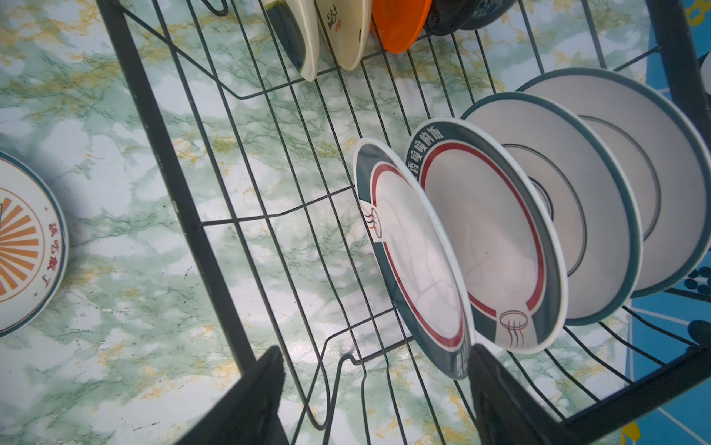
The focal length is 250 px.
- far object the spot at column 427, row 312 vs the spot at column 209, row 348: The spot at column 209, row 348.
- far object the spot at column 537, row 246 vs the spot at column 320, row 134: The spot at column 320, row 134.
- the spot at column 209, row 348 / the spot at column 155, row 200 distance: 16.0 centimeters.
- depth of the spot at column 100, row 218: 25.8 centimeters.
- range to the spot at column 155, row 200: 26.4 centimeters.
